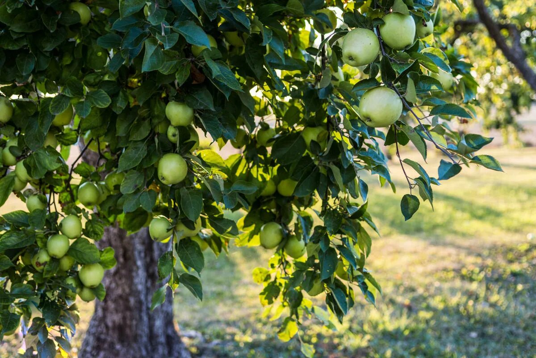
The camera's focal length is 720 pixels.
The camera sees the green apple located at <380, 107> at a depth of 117cm.
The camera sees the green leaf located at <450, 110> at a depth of 120cm.
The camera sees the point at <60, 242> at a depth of 144cm.
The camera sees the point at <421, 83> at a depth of 118cm.
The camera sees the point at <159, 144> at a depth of 137cm.
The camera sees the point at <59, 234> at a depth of 147cm.
